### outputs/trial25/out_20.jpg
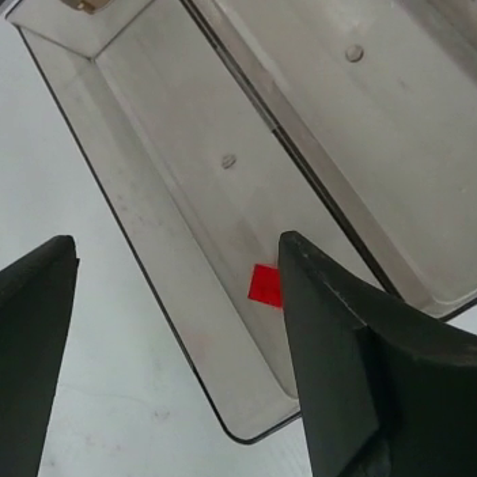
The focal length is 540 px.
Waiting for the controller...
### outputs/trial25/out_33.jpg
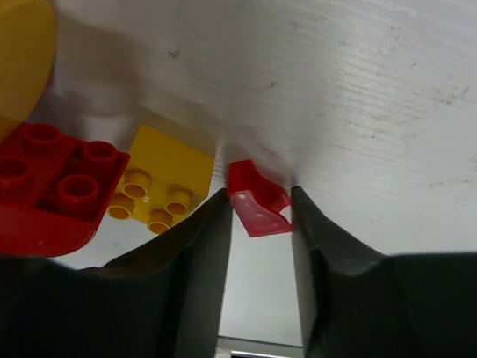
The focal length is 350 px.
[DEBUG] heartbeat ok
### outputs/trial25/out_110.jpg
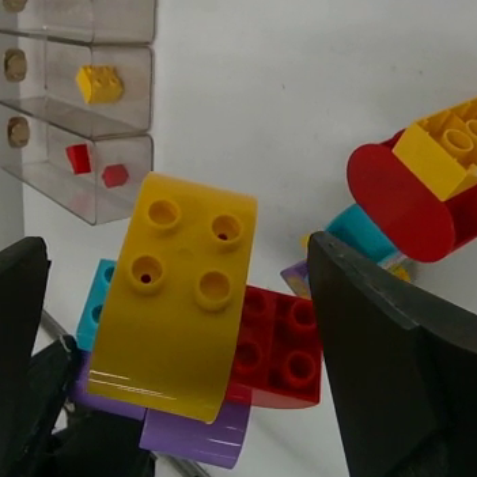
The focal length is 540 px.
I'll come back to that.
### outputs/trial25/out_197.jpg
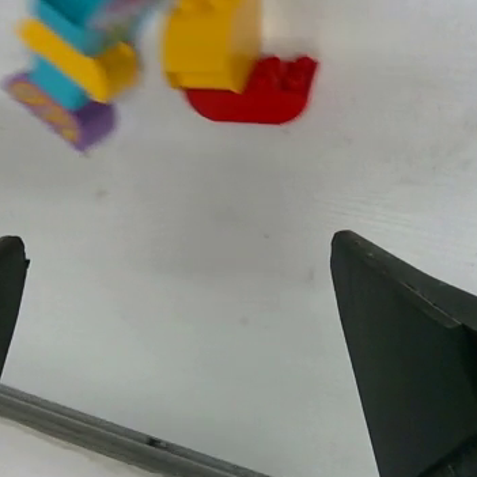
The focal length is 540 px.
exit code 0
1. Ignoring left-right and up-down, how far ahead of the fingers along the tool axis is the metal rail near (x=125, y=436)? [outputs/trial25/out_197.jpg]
2.5cm along the approach axis.
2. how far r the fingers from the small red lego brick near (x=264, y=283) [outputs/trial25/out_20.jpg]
The small red lego brick near (x=264, y=283) is 9.6cm away.
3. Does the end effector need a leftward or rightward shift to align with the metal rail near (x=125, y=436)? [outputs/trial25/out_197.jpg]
Left, judging by the image.
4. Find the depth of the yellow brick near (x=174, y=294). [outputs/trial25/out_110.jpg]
12.6cm or so.
